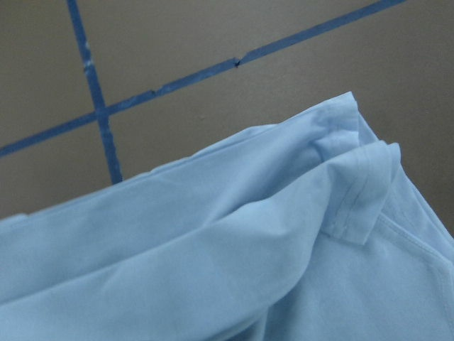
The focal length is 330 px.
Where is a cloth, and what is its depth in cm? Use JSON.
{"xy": [291, 232], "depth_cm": 21.3}
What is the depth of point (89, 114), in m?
0.282
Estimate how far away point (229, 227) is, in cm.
21.9
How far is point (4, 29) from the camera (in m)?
0.338
